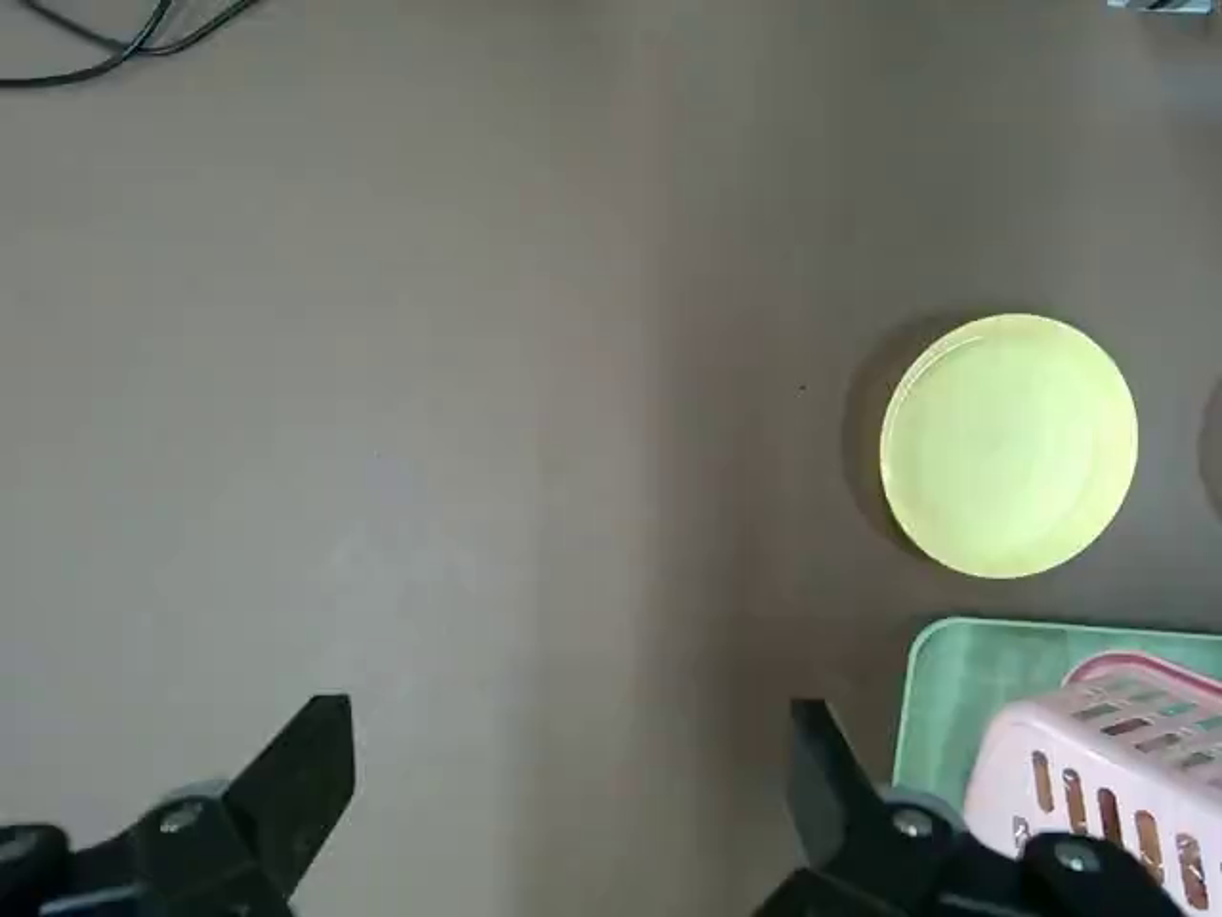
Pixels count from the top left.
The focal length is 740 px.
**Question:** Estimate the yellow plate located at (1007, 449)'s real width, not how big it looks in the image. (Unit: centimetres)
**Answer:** My estimate is 18.3 centimetres.

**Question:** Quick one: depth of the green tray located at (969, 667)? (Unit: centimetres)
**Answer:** 54.5 centimetres.

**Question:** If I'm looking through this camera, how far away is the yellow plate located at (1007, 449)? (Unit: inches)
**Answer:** I'd say 20.8 inches.

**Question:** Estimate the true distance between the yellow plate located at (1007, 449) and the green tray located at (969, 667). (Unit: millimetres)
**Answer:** approx 163 millimetres

